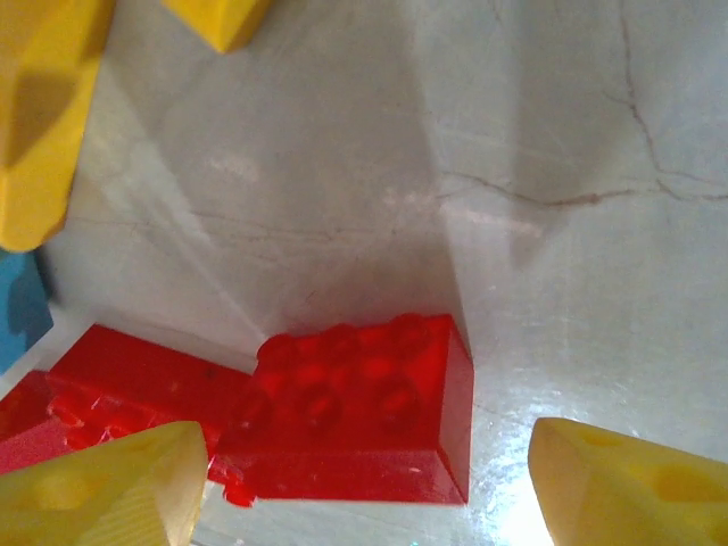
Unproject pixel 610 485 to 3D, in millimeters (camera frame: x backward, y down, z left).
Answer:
(-65, 31, -37)

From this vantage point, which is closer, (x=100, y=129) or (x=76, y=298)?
(x=100, y=129)

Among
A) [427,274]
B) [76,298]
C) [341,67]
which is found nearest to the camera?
[341,67]

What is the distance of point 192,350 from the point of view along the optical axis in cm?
12.5

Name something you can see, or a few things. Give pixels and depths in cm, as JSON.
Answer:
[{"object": "red studded plastic brick", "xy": [365, 415], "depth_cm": 8.2}]

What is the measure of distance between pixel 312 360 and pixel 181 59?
6.2 cm

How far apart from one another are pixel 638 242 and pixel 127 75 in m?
0.09

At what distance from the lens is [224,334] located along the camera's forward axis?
11.7cm

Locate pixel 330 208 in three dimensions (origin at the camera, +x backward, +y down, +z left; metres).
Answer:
(-0.085, -0.012, 0.005)

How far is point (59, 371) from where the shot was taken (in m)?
0.11

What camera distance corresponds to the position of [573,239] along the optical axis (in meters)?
0.08

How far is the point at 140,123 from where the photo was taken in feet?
0.27

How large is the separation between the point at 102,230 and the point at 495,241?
0.285 ft

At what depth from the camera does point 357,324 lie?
0.10 metres

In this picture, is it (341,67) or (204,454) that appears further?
(204,454)

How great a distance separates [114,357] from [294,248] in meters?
0.07

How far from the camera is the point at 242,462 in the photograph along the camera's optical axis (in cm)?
9.1

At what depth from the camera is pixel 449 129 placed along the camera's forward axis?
70 millimetres
